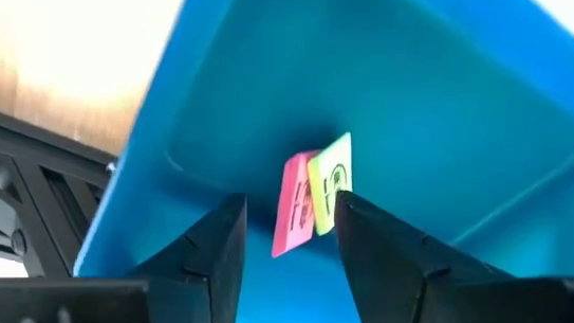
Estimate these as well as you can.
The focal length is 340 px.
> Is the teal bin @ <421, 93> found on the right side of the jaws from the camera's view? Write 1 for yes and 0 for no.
1
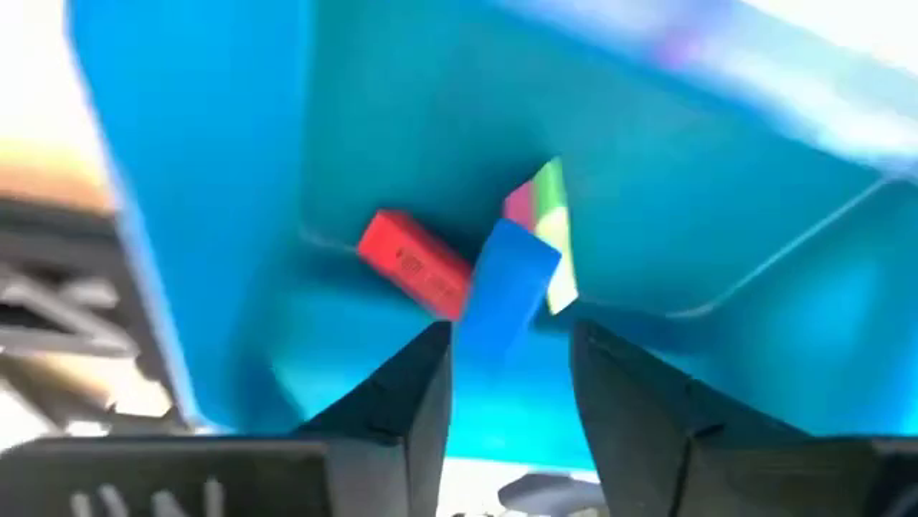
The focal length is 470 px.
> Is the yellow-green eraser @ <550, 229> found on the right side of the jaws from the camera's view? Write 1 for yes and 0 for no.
1
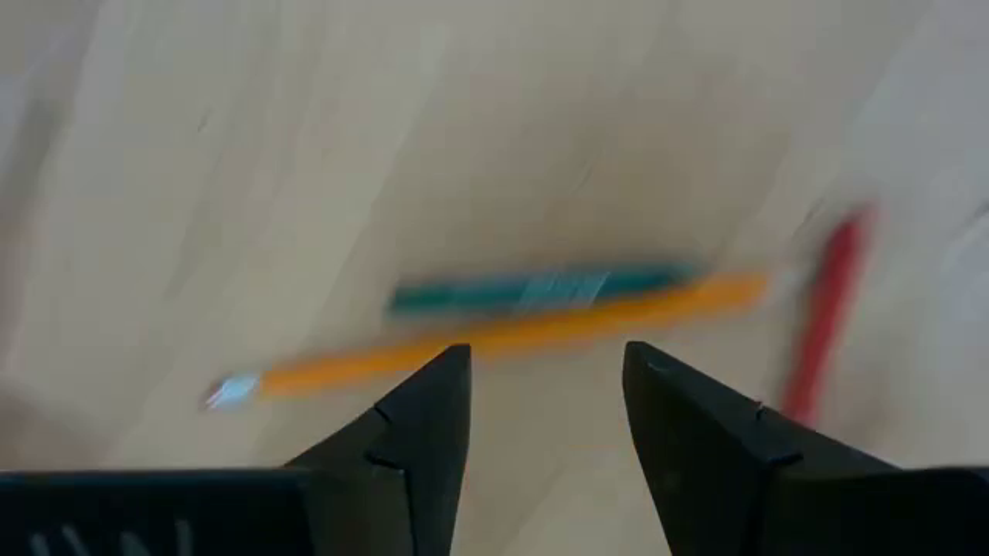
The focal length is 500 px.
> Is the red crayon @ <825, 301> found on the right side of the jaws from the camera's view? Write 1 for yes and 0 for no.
1
